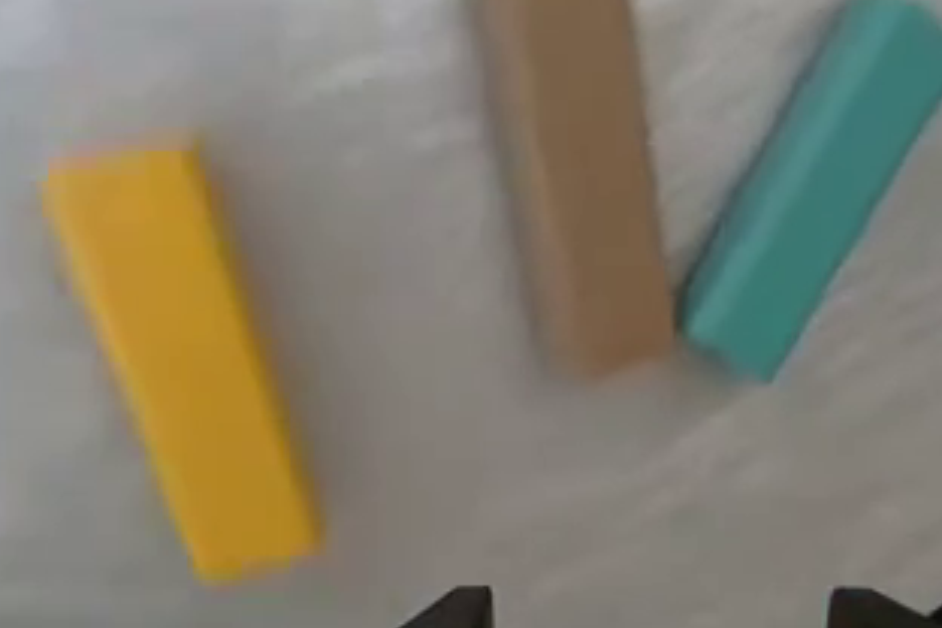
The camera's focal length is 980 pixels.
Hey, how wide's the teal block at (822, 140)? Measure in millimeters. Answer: 26 mm
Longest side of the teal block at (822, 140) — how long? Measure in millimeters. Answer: 76 mm
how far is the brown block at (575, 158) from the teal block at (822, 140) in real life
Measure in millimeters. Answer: 50 mm
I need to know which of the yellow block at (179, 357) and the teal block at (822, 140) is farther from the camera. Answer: the teal block
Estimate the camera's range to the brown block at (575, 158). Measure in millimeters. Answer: 171 mm
